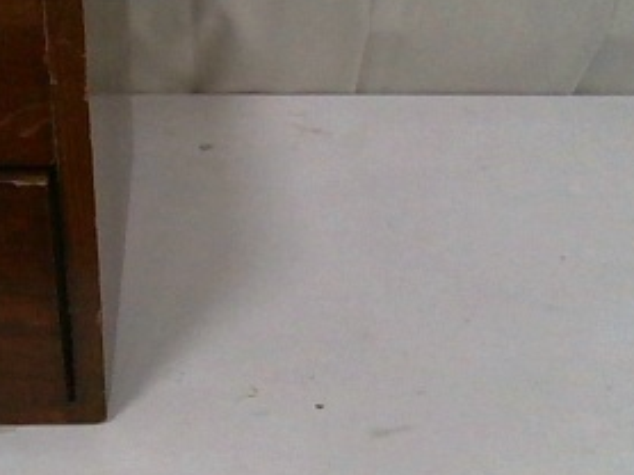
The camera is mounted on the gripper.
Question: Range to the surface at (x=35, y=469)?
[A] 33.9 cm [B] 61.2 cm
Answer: [A] 33.9 cm

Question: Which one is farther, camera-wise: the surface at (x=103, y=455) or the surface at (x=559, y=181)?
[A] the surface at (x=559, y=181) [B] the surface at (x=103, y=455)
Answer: [A] the surface at (x=559, y=181)

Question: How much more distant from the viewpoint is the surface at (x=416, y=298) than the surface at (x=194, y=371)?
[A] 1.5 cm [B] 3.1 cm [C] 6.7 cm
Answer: [C] 6.7 cm

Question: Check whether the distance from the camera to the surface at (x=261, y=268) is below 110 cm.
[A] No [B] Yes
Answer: [B] Yes

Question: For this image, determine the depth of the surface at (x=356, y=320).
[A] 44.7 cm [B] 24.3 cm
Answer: [A] 44.7 cm

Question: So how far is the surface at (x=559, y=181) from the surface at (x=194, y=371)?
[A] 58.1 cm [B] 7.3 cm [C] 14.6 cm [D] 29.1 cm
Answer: [D] 29.1 cm

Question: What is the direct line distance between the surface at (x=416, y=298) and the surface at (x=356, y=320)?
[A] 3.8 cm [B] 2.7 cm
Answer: [A] 3.8 cm

